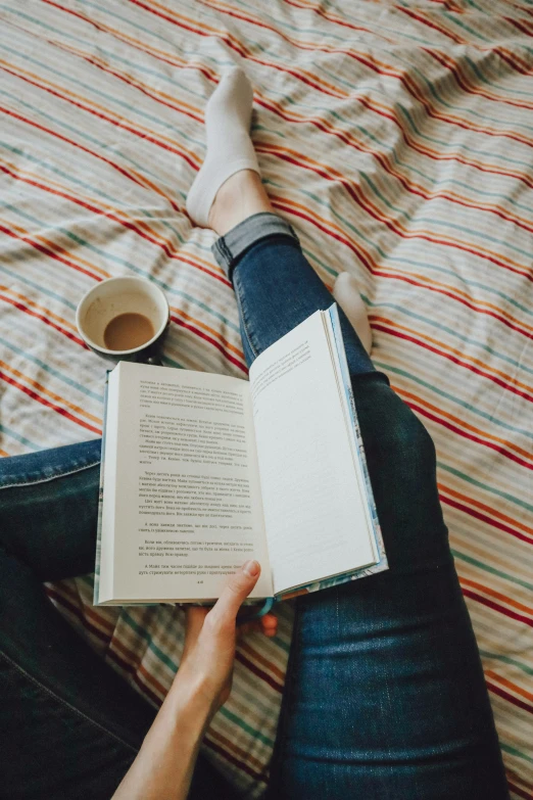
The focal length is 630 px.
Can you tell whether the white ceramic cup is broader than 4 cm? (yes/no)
Yes.
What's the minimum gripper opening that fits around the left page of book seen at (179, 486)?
About 13.6 cm.
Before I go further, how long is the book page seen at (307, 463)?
About 21.6 cm.
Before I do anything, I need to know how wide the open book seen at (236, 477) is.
About 25.3 cm.
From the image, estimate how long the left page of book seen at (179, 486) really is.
About 20.5 cm.
